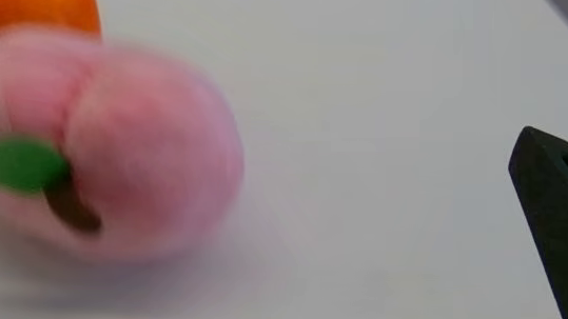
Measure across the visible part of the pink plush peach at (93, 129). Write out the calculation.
Real size ≈ 7.6 cm
Edges: (59, 245), (119, 43)
Apparent size = √((119 − 59)² + (245 − 43)²) = 211 px
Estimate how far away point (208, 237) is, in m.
0.293
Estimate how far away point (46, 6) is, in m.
0.335
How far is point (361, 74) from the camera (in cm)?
41.9
